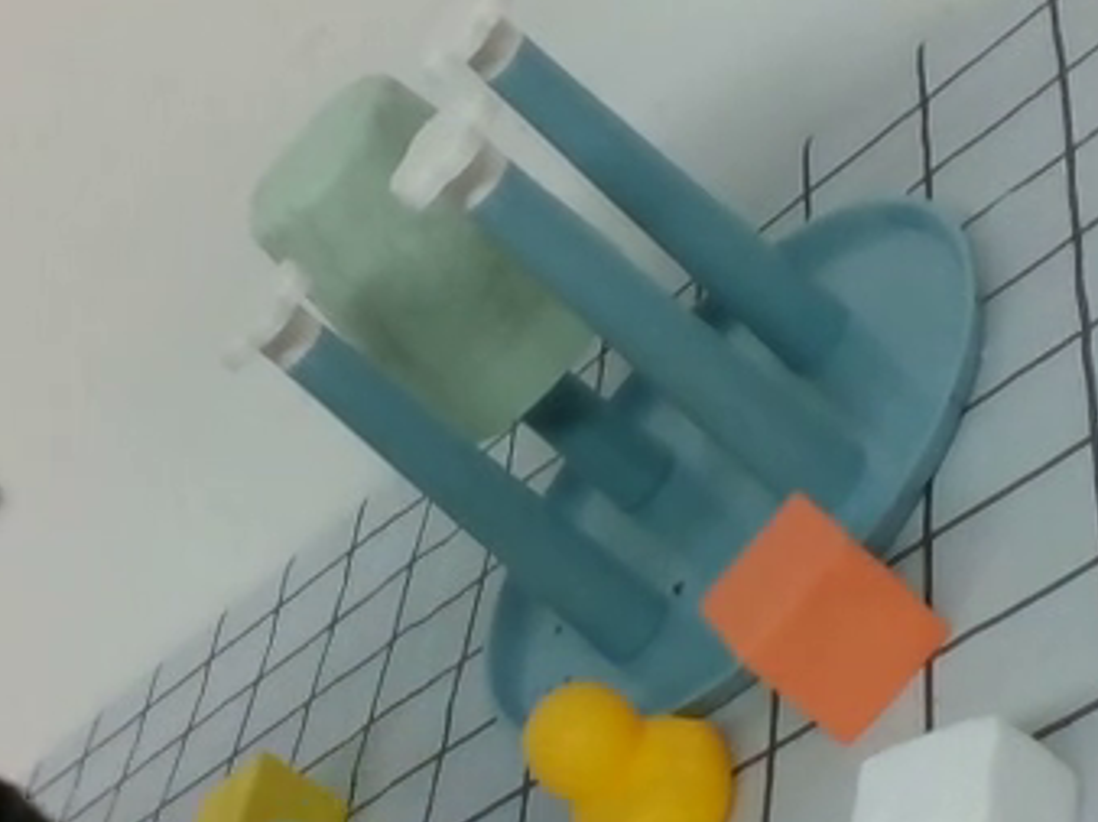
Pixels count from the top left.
To get to the yellow block at pixel <264, 794>, must the orange block at pixel <807, 605> move right or left in the picture?
=> left
Is the orange block at pixel <807, 605> narrow enough to fit in a gripper that opens to 100 mm? Yes or no?
=> yes
When the orange block at pixel <807, 605> is moved to the yellow block at pixel <264, 794>, is the motion up or down in the image?
=> down
